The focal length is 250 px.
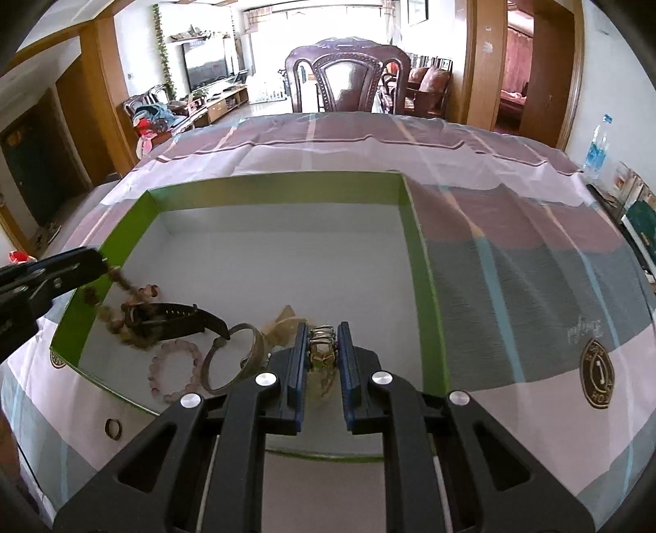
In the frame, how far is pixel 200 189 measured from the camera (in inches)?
9.02

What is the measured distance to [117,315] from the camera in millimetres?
182

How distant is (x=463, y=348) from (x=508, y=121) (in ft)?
13.832

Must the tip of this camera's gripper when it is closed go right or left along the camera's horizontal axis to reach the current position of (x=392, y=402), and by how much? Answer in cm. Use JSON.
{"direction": "right", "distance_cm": 1.9}

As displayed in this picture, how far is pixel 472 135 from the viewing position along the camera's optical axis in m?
0.474

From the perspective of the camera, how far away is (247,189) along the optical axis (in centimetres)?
22.8

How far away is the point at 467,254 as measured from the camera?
0.756 feet

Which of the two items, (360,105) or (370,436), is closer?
(370,436)

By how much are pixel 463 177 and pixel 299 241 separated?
282 mm

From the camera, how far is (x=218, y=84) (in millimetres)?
3335

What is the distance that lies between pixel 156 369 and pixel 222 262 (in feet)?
0.409

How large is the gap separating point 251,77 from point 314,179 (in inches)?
201.88

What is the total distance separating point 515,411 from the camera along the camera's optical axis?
0.420 ft

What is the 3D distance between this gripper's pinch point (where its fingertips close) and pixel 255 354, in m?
0.062

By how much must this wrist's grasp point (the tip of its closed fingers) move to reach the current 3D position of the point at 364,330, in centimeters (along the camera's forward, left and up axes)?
(5.8, -2.9, -1.2)

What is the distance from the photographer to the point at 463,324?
0.605ft

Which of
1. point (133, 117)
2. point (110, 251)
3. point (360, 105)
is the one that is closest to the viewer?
point (110, 251)

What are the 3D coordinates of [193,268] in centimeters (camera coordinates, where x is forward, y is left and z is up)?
(23.9, 13.7, -0.2)

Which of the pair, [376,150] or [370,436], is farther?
[376,150]

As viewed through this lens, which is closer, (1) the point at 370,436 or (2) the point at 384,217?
(1) the point at 370,436

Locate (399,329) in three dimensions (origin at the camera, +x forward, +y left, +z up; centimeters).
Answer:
(18.5, -5.8, -4.9)

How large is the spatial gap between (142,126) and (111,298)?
9.966 ft

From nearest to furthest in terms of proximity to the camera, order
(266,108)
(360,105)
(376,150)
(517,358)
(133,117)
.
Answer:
1. (517,358)
2. (376,150)
3. (360,105)
4. (133,117)
5. (266,108)

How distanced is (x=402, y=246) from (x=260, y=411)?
19.0cm

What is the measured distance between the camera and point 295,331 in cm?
16.9

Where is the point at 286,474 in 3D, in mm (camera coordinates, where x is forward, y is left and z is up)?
(122, 25, -136)

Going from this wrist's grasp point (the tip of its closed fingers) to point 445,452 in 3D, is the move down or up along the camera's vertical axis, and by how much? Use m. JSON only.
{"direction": "down", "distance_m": 0.017}
